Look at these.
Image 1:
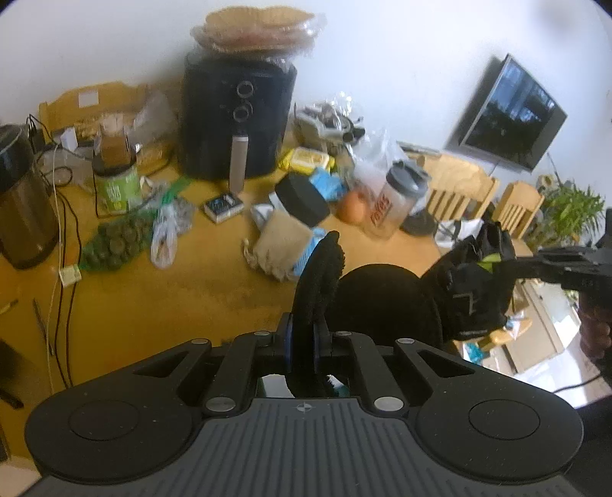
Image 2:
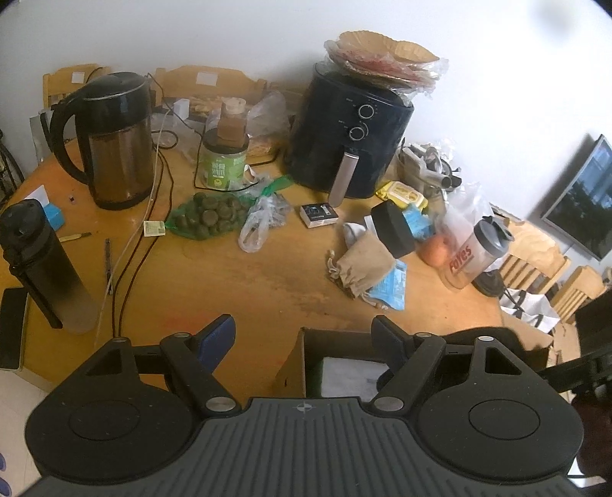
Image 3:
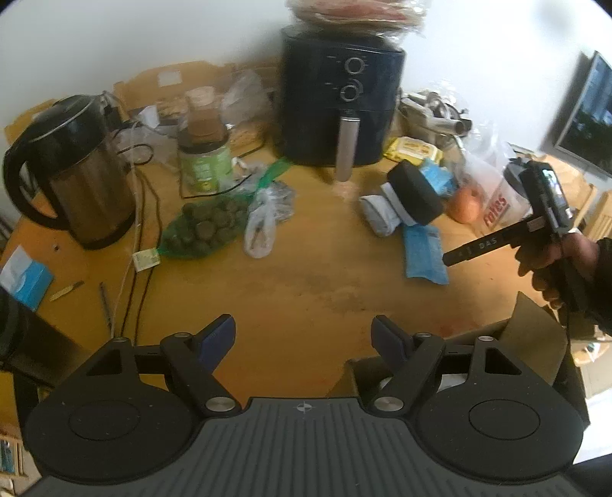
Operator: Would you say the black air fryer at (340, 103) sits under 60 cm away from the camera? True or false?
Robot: True
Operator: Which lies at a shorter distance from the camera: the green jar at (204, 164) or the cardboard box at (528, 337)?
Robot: The cardboard box
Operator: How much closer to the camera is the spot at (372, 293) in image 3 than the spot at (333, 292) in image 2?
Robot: 8.9 cm
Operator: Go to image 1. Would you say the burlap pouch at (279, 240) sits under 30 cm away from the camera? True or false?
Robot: False
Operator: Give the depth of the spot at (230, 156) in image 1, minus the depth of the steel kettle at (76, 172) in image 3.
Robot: 20.9 cm
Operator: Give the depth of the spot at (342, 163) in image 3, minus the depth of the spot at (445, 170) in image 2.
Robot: -20.2 cm
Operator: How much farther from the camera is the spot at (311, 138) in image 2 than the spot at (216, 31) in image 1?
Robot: 22.0 cm
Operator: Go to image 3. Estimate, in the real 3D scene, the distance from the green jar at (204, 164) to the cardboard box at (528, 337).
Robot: 51.7 cm
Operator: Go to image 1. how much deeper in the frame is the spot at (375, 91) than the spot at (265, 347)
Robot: 81.9 cm
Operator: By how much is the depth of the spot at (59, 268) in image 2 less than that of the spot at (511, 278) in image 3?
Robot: 20.5 cm
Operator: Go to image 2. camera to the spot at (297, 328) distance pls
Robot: 44.2 cm
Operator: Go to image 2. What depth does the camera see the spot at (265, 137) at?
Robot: 72.7 cm
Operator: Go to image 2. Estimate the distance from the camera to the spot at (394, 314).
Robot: 50.9 cm
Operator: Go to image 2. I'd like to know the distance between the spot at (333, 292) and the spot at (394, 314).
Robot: 12.6 cm
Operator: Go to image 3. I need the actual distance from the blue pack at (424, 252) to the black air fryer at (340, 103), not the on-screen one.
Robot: 29.7 cm
